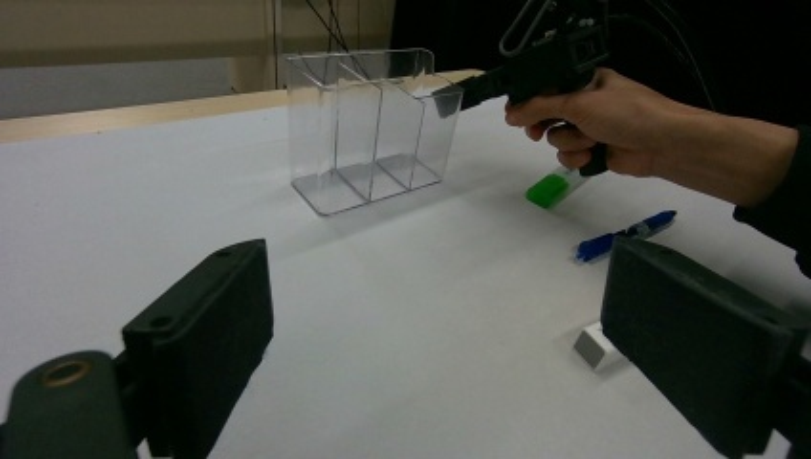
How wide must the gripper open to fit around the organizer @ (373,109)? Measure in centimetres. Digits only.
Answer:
13.1
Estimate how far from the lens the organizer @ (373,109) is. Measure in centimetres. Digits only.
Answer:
28.4
